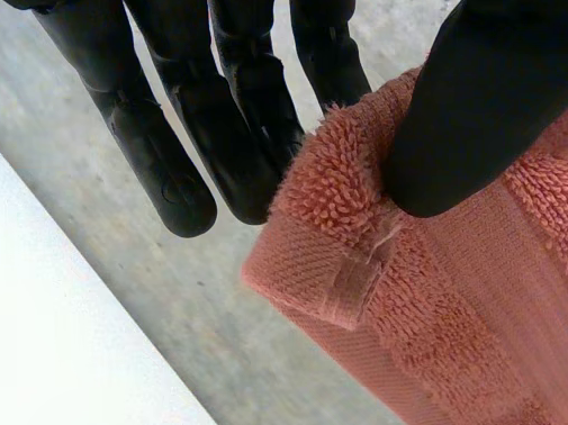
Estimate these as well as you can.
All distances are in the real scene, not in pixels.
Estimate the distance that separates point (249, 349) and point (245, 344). 9mm.
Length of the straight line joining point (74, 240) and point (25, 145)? 180mm.
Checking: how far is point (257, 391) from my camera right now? 709mm.
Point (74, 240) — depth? 738mm.
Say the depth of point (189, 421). 688mm.
